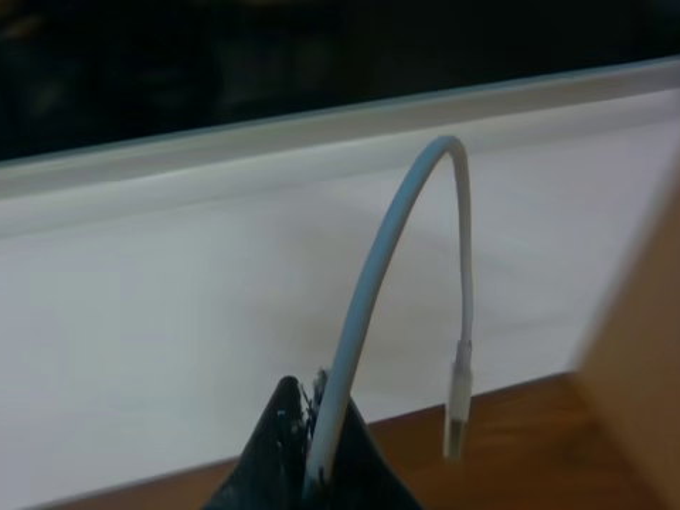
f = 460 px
Of the point at (x=381, y=159) and the point at (x=320, y=336), the more distant from the viewpoint is the point at (x=320, y=336).
From the point at (x=469, y=233) to the point at (x=496, y=451) it is 28.6 cm.
distance from the point at (x=320, y=336) to the point at (x=571, y=480) is roughly 32.9 cm
The direct distance between the point at (x=381, y=159) and the point at (x=670, y=411) works out to 39.6 cm.
Of the two, the point at (x=496, y=451) and the point at (x=469, y=233), the one nearest the camera is the point at (x=469, y=233).
Between the point at (x=571, y=480) and the point at (x=282, y=199), the object deeper in the scene is the point at (x=571, y=480).
The distance from the camera to the point at (x=670, y=411) is 48.2 cm.
